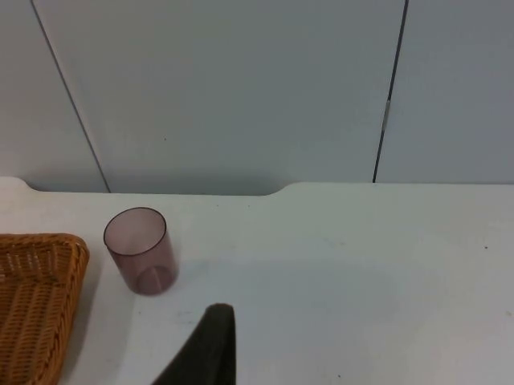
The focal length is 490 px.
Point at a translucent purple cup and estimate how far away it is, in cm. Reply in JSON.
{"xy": [136, 238], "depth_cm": 57.8}
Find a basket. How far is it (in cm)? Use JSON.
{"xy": [42, 265], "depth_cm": 57.9}
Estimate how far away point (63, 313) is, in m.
0.506
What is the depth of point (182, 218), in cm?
67.9
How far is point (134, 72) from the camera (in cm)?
60.3
